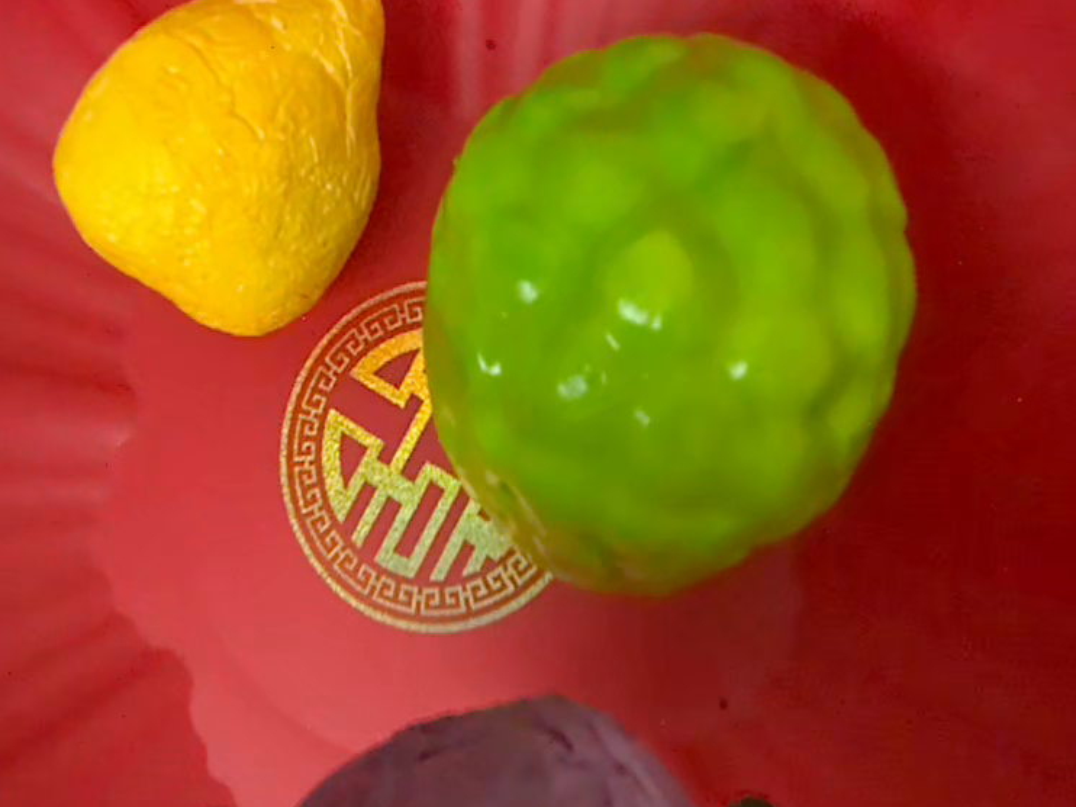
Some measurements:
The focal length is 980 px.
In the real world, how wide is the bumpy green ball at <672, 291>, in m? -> I'd estimate 0.060 meters.
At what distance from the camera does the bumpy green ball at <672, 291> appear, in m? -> The bumpy green ball at <672, 291> sits about 0.108 meters away.
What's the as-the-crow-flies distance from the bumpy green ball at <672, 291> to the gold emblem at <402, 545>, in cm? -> Approximately 8.9 centimeters.
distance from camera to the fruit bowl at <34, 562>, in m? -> Around 0.186 meters.
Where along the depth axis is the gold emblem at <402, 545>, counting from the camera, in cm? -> Estimated at 17.8 centimeters.
